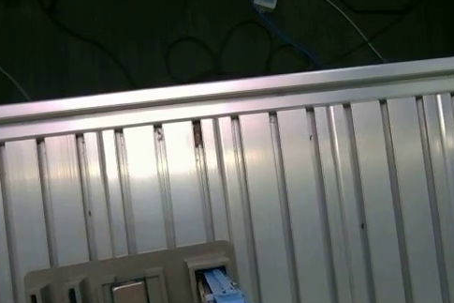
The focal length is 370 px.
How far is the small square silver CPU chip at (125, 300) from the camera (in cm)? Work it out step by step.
Physical size: about 3.2 cm
Endpoints: (113, 302), (147, 297)
Size in the image = sqrt((147 - 113)^2 + (302 - 297)^2) = 34 px
Distance = focal length * physical size / size in the image = 370 * 3.2 / 34 = 34.8 cm
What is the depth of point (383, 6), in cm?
126.9
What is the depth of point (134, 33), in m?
1.22
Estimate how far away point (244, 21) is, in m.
1.24
